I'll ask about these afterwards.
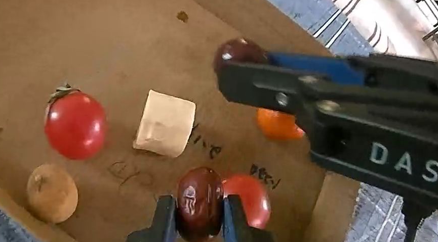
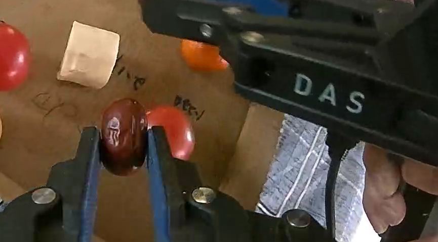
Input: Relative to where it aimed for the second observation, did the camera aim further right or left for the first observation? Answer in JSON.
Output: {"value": "left"}
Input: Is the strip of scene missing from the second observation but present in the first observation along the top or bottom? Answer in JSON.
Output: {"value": "top"}
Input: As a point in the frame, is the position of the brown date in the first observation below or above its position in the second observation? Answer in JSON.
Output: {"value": "below"}
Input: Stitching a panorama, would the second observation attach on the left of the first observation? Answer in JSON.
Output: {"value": "no"}
